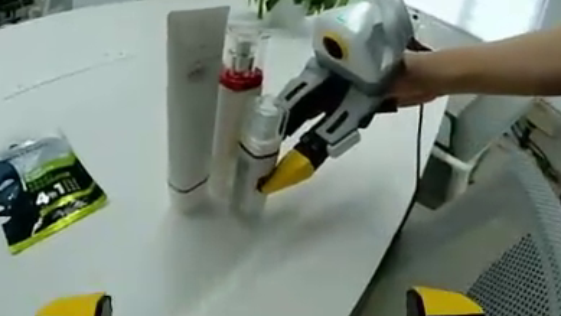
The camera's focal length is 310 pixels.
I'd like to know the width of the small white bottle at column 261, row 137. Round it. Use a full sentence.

The true width of the small white bottle at column 261, row 137 is 0.03 meters.

